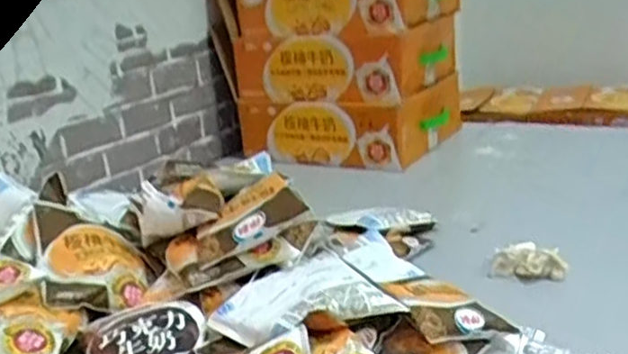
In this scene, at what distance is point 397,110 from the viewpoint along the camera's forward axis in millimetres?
1045

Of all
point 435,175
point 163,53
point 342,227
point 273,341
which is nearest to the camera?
point 273,341

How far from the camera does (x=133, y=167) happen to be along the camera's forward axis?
1076mm

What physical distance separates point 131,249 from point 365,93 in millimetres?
546

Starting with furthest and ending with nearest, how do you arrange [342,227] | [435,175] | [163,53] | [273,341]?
[435,175] → [163,53] → [342,227] → [273,341]

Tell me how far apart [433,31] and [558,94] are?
0.754m

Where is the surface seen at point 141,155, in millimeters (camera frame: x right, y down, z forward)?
(-264, -33, 1086)

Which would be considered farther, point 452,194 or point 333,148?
point 452,194

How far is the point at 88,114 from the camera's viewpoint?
99.5 centimetres

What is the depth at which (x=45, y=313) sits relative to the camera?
0.541 metres

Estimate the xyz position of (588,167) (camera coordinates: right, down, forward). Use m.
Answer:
(0.442, -0.016, 1.133)

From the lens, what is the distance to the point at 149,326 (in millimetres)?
528

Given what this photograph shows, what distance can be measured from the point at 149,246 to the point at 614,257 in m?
0.946

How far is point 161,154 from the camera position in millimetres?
1117

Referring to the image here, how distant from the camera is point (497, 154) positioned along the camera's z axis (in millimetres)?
1151

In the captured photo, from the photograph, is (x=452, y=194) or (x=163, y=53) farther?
(x=452, y=194)

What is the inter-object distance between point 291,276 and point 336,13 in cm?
63.3

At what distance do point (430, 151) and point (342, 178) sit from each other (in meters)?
0.168

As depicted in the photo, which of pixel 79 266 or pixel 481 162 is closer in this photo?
pixel 79 266

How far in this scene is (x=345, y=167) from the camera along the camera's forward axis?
111.8 cm

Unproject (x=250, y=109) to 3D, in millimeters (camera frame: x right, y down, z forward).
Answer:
(-107, -114, 1198)

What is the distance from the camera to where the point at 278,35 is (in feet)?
3.740

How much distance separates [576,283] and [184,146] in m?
0.774
